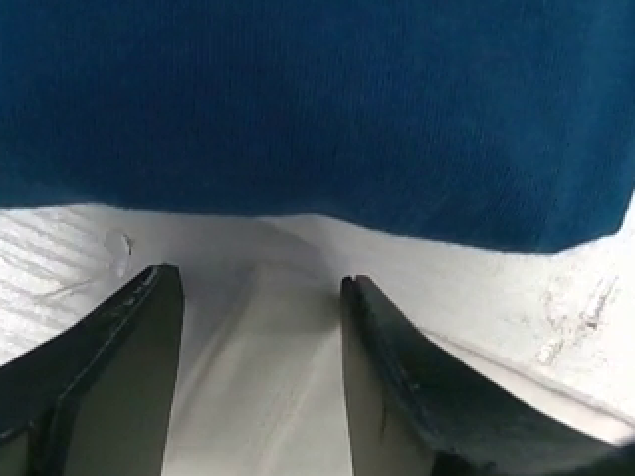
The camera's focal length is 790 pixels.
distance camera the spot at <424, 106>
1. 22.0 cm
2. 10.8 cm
2
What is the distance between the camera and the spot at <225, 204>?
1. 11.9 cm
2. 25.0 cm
1
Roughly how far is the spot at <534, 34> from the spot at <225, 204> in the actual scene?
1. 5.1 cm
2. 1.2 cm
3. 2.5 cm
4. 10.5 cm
1
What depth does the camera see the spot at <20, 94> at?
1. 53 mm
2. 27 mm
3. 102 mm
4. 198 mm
3
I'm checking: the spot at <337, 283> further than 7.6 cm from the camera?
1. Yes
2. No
1
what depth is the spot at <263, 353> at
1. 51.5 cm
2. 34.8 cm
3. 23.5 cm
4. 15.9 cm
4
